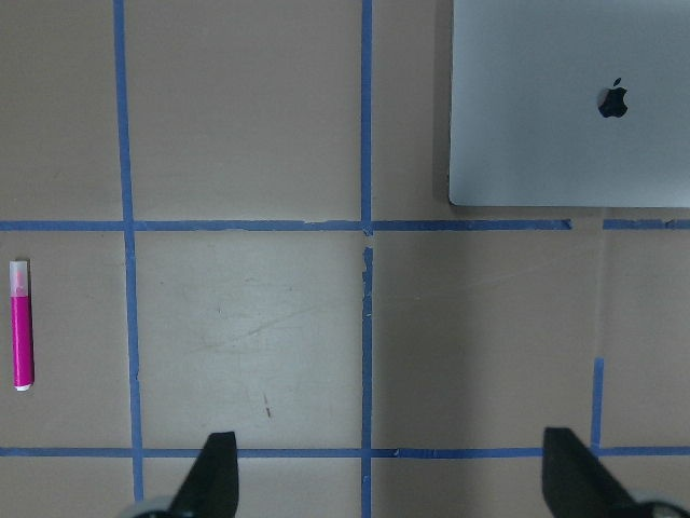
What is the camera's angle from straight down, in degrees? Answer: 6
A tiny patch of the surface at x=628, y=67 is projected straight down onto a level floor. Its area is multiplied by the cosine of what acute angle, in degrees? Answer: 1
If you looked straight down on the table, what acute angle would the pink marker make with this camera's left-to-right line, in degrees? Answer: 90
